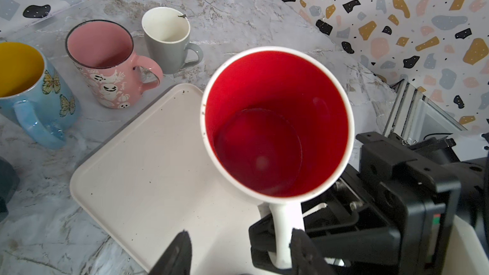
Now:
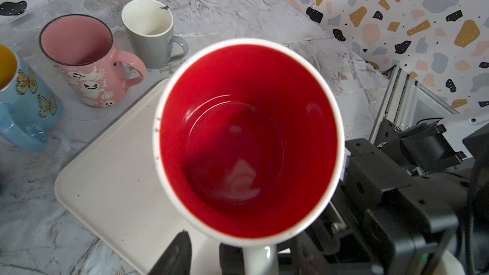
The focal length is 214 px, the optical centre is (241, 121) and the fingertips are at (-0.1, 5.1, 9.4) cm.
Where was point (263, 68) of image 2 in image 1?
[287, 74]
